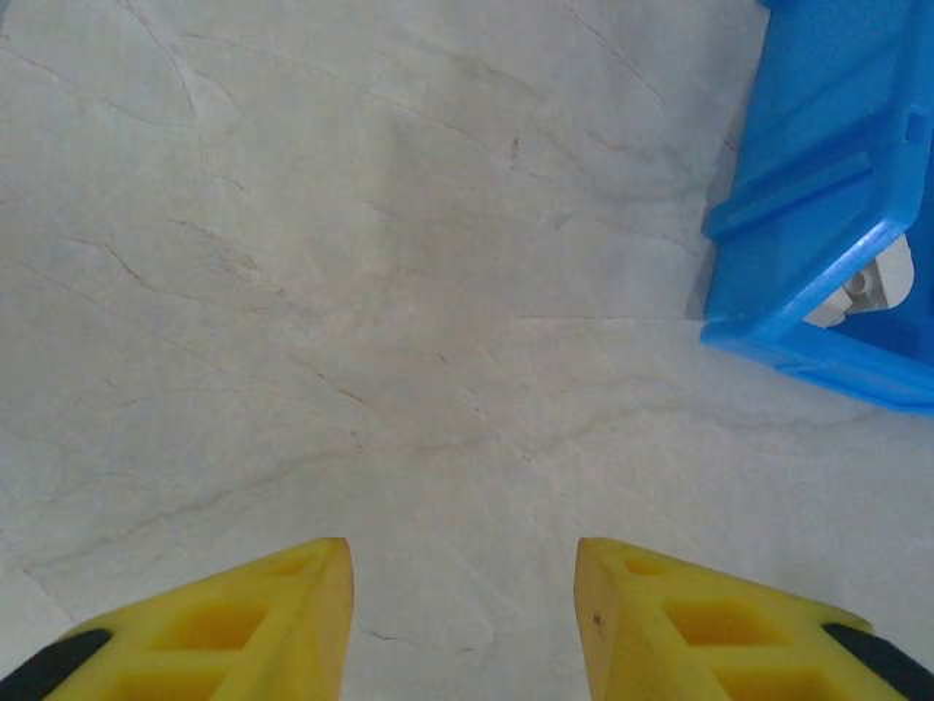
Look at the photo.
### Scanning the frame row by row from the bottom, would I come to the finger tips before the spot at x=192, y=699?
no

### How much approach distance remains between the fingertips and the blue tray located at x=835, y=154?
approx. 150 mm

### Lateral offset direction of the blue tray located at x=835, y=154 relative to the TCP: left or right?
right

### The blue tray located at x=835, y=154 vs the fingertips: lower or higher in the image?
higher

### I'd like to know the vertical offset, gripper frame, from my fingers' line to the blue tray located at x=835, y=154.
up by 47 mm

